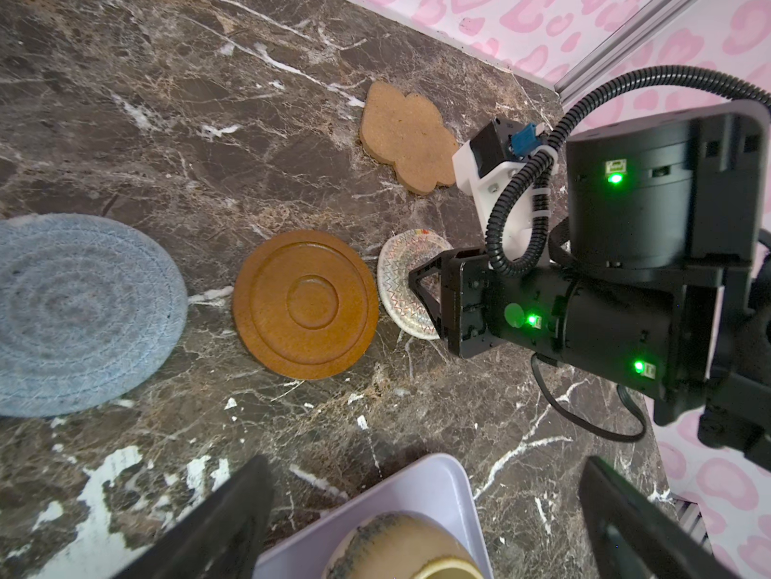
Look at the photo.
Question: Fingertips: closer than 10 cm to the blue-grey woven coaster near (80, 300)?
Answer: No

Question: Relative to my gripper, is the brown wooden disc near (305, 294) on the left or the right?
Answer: Left

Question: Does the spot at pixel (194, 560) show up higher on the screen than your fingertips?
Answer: No

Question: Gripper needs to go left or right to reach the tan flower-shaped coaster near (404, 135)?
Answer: Left

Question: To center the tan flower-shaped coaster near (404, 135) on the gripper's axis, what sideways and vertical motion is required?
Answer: 15 mm left, 69 mm up

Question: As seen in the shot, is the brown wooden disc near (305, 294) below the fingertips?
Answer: No

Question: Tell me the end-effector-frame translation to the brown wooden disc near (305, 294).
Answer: 89 mm left, 29 mm down, 163 mm forward

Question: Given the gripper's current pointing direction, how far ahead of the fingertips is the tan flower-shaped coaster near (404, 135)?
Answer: About 319 mm

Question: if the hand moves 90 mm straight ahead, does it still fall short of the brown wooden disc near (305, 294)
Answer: Yes

